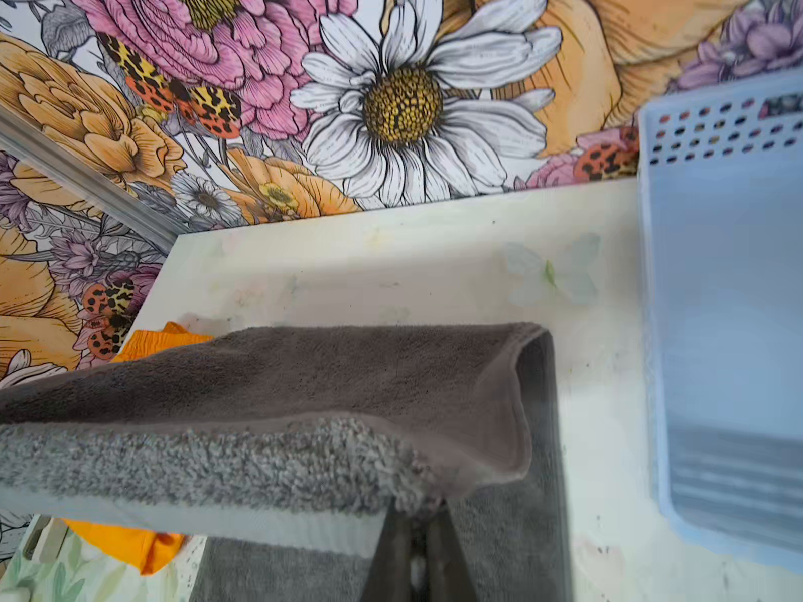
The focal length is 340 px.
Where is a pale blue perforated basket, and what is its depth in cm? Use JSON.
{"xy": [777, 157], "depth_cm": 31.7}
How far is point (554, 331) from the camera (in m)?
0.346
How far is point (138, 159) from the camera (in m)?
0.566
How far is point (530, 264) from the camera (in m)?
0.387
